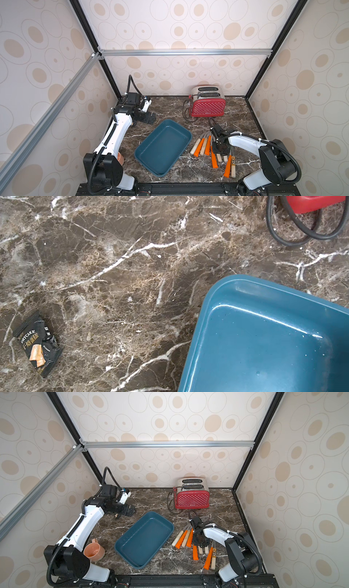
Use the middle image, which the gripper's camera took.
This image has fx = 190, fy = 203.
Need the small black snack packet at (39,346)'s length. Give it in centimeters.
7.8
depth of the small black snack packet at (39,346)
Give it in centimeters.
26.4
